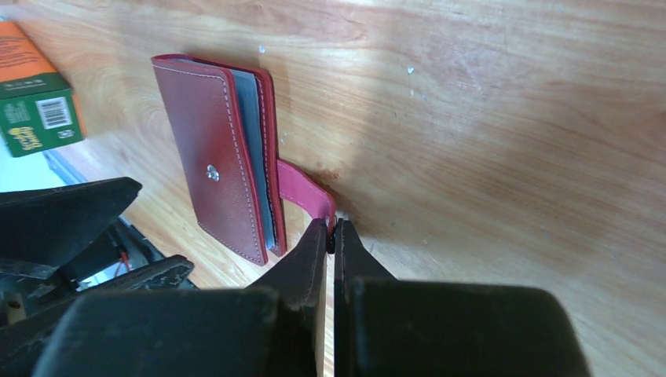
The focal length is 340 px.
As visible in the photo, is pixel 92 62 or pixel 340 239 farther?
pixel 92 62

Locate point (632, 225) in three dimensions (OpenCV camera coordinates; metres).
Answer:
(0.074, 0.010, 0.082)

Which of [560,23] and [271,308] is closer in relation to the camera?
[271,308]

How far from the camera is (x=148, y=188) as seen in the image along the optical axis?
0.31 m

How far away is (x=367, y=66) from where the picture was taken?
0.366 feet

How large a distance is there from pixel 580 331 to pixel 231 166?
0.15 meters

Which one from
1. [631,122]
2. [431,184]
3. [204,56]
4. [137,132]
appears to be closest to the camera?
[631,122]

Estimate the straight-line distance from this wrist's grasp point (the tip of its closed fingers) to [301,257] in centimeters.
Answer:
5.2

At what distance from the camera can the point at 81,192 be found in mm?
186

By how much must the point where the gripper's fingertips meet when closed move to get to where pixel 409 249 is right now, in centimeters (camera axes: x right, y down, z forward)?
(3.7, 0.7, -1.7)

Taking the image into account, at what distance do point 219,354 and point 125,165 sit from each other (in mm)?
358

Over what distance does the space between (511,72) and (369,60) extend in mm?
43

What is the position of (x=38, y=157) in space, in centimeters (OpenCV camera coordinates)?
(-52.2, -5.2, 59.7)

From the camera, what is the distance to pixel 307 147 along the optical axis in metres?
0.15

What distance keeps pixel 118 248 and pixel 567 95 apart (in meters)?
0.50

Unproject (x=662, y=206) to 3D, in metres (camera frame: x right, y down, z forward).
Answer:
(0.076, 0.005, 0.077)

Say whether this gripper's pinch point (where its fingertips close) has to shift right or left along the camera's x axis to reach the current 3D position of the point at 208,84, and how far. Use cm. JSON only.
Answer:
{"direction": "left", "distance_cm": 4.6}

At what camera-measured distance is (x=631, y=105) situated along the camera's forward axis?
2.87 inches

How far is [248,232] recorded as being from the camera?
177mm

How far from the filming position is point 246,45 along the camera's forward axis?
146 mm

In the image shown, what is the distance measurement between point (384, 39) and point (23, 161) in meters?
0.73

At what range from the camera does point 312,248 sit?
10.6 cm

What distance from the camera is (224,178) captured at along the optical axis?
17.1cm

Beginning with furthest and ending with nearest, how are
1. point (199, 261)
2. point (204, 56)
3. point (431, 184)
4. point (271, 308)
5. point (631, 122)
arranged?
1. point (199, 261)
2. point (204, 56)
3. point (431, 184)
4. point (631, 122)
5. point (271, 308)

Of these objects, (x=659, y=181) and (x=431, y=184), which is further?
(x=431, y=184)

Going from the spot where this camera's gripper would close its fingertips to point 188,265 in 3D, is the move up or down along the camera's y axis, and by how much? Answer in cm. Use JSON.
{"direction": "down", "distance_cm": 2.1}

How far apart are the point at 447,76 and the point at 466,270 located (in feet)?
0.22
